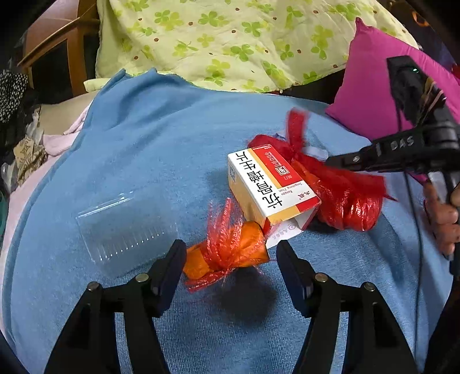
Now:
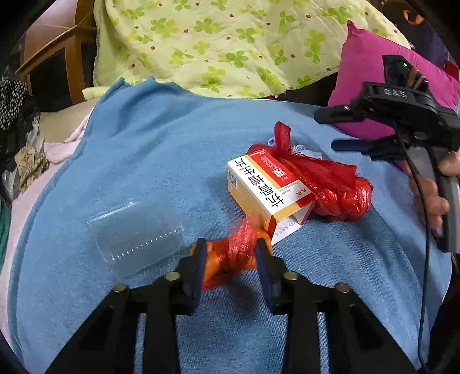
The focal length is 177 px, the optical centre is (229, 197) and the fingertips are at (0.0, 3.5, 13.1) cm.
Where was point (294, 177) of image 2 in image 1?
[298, 177]
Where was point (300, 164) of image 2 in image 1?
[306, 162]
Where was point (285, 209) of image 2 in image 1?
[283, 212]
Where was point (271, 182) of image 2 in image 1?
[272, 181]
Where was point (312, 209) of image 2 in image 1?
[315, 213]
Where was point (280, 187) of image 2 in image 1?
[281, 187]
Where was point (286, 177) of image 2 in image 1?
[289, 176]
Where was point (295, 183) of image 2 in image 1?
[298, 184]
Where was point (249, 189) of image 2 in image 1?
[247, 186]
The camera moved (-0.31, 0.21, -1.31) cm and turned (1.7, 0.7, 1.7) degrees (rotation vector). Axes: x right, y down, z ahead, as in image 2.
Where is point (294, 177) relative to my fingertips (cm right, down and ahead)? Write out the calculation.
Same point in image 1: (298, 177)
Lens distortion: small
Without the rotation = (298, 177) rotated by (-1.7, -0.7, -1.7) degrees = (295, 180)
Disparity in y = 180 - 177 = 3 px, too small to triangulate
Estimated depth ≈ 15.6 cm
Right of the camera ≈ 6.0 cm
Down from the camera ≈ -1.8 cm
From the fingertips = (right, down, depth) - fingertips = (6.0, -1.8, 15.6) - (0.0, 3.5, 13.1) = (6.0, -5.3, 2.5) cm
Between the fingers? no
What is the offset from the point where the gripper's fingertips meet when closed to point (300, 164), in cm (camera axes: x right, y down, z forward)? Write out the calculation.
Same point in image 1: (306, 162)
Lens distortion: small
Without the rotation = (306, 162) rotated by (-1.7, -0.7, -1.7) degrees = (302, 165)
Disparity in x = 302 - 300 = 2 px, too small to triangulate
Estimated depth ≈ 17.4 cm
Right of the camera ≈ 7.5 cm
Down from the camera ≈ -3.5 cm
From the fingertips = (right, down, depth) - fingertips = (7.5, -3.5, 17.4) - (0.0, 3.5, 13.1) = (7.5, -7.0, 4.3) cm
Between the fingers? no
